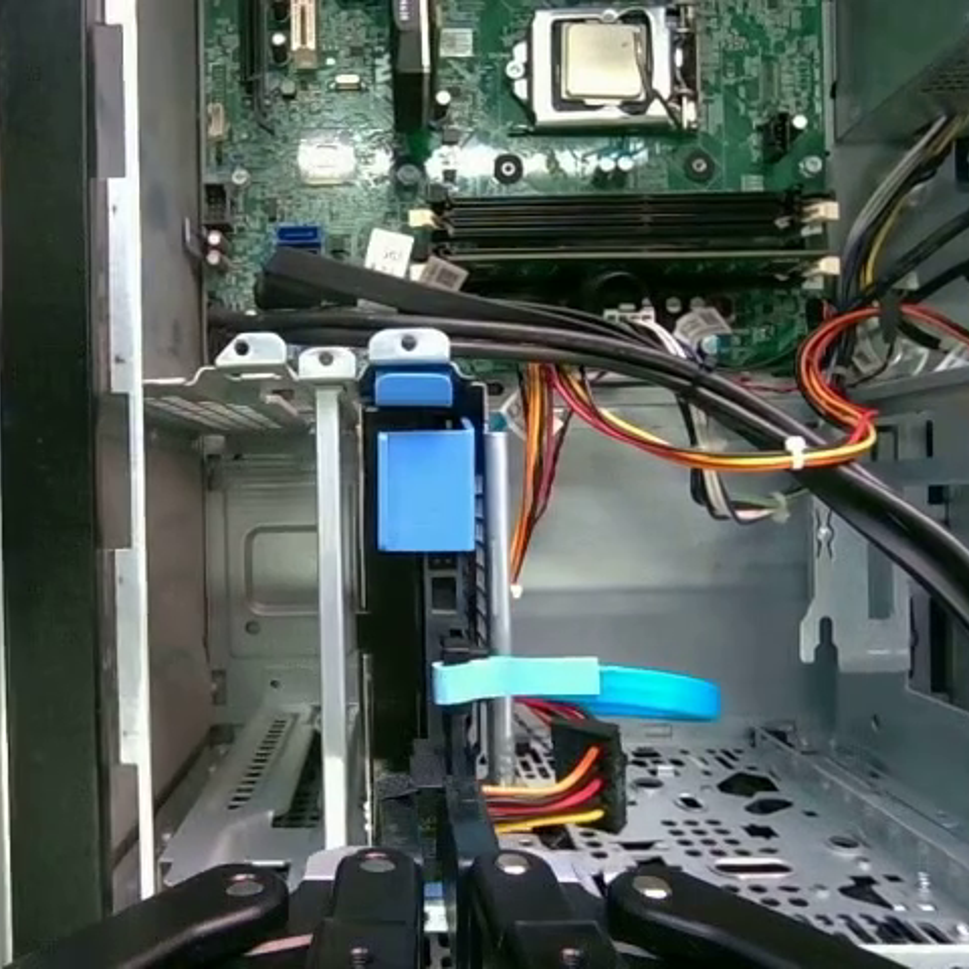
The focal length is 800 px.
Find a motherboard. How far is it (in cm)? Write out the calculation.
Pixel: (608, 152)
Edges: (206, 184), (824, 184)
Apparent span = 824 - 206 = 618 px
Physical span ~ 24.1 cm
Depth = focal length * physical span / apparent span = 800 * 24.1 / 618 = 31.2 cm
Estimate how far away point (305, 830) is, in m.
0.205
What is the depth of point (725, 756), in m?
0.309
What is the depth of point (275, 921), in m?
0.100
